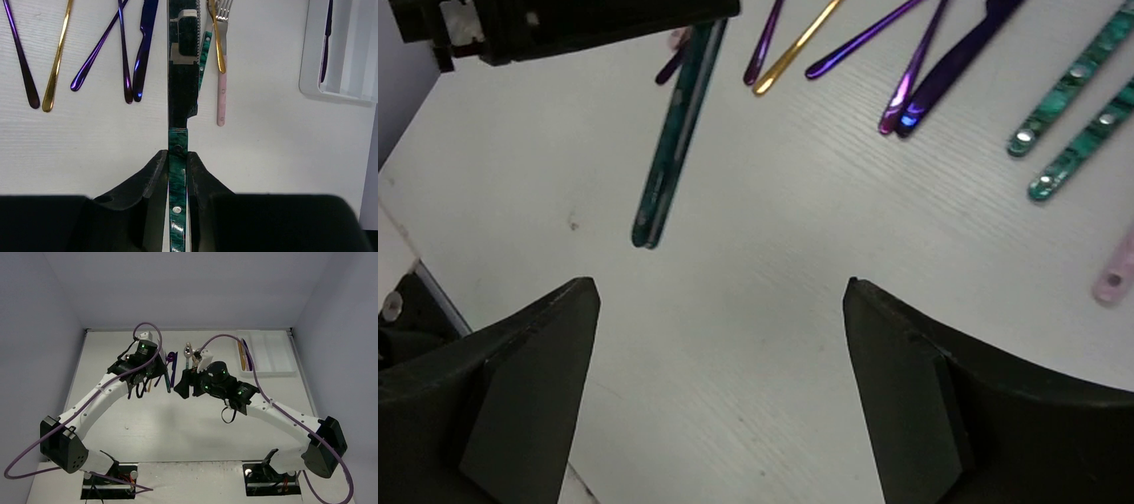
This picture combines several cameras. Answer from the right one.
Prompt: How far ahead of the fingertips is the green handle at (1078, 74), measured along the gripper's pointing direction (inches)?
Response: 6.9 in

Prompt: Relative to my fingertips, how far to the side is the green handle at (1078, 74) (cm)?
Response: Right by 20.6 cm

